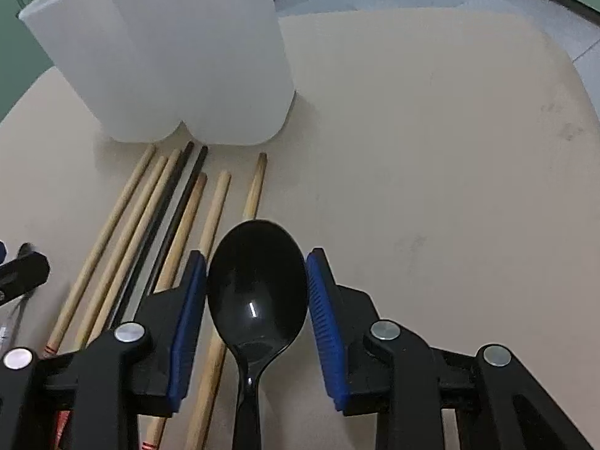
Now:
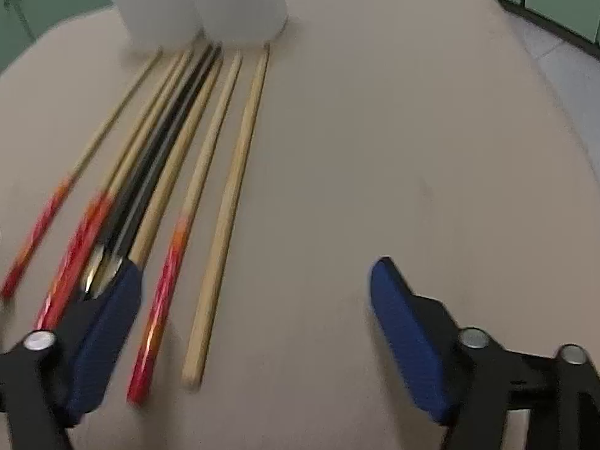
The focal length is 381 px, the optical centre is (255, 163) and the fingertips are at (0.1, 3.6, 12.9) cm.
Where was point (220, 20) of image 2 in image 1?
[201, 117]
